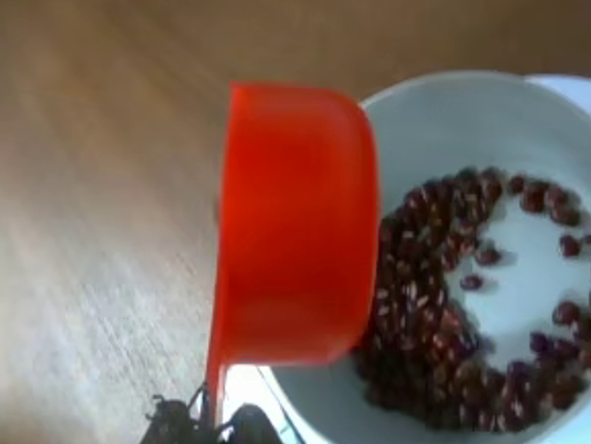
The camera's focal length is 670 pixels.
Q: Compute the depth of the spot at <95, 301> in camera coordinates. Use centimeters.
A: 42.6cm.
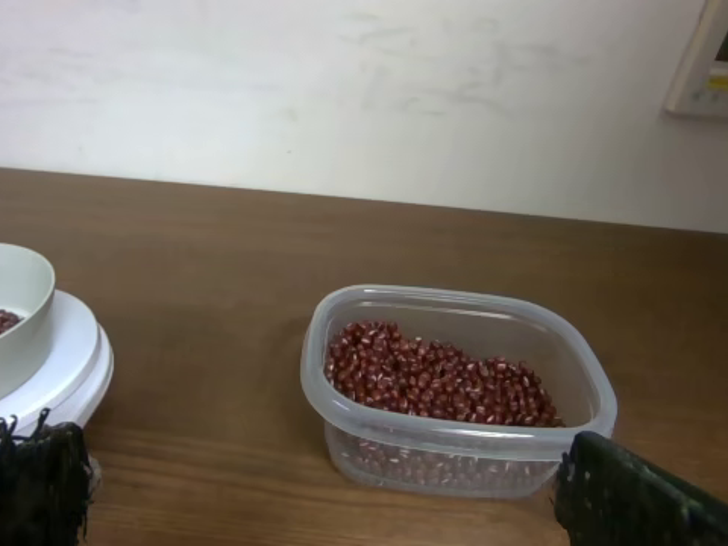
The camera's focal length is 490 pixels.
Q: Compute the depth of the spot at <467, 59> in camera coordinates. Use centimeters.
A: 54.5cm.
